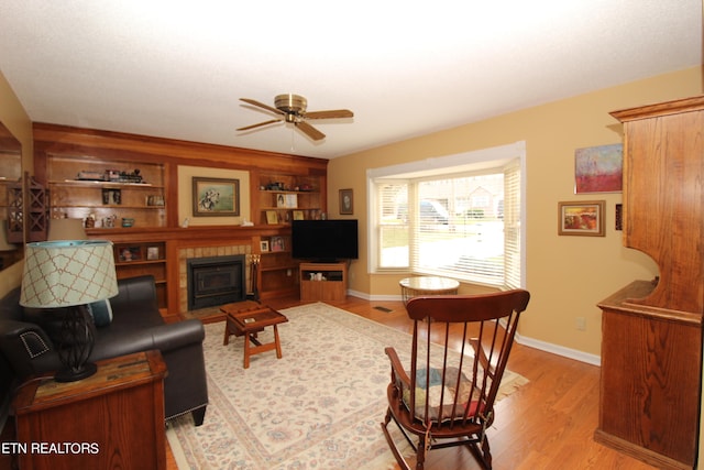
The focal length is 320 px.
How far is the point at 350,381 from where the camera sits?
109 inches

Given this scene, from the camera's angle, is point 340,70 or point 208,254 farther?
point 208,254

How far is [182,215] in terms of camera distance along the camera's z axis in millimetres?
4828

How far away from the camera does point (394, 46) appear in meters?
2.17

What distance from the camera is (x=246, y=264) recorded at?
5.41 meters

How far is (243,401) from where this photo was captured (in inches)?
98.0

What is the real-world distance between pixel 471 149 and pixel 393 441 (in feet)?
10.8

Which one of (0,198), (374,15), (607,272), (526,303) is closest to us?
(526,303)

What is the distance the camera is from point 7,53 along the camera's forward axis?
2195mm

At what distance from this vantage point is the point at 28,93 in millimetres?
2883

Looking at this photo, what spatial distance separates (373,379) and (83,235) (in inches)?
146

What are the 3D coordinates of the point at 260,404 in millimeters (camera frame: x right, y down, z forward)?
(-692, 1276, 2447)

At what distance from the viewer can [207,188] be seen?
5.02m

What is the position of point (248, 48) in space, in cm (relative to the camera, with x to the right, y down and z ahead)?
(-70, -125, 218)

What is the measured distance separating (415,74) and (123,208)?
4.32 m

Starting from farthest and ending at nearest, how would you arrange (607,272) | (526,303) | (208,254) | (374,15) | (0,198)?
(208,254)
(607,272)
(0,198)
(374,15)
(526,303)

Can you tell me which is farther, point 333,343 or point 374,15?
point 333,343

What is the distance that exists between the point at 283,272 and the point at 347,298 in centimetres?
138

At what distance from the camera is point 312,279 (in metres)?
5.61

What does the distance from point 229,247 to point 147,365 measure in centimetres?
367

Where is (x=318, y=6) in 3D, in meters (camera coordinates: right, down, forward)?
(-0.18, -1.23, 1.75)

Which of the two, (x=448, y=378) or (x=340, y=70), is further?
(x=340, y=70)

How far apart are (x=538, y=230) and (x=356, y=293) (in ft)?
10.5
